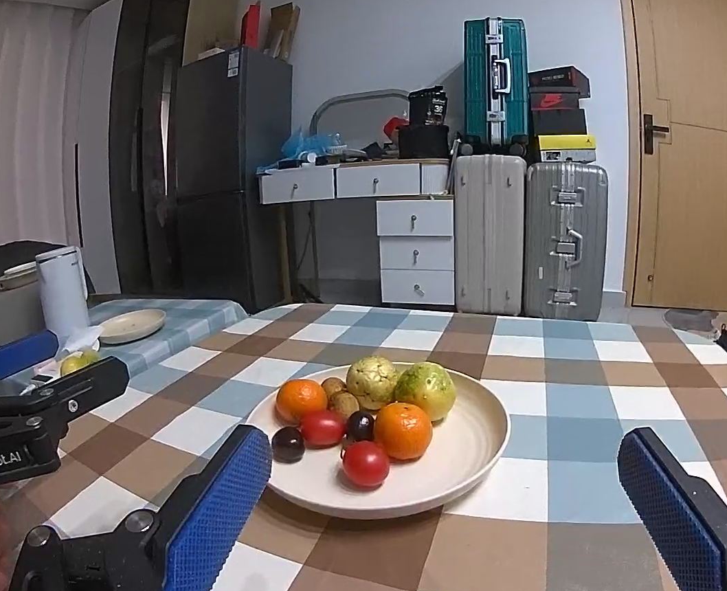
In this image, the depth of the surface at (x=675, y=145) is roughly 6.6 ft.
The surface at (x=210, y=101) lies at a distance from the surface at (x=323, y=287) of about 4.8 ft.
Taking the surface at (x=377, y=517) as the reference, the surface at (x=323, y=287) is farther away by 8.6 ft.
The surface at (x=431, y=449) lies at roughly 1.0 ft from the camera.
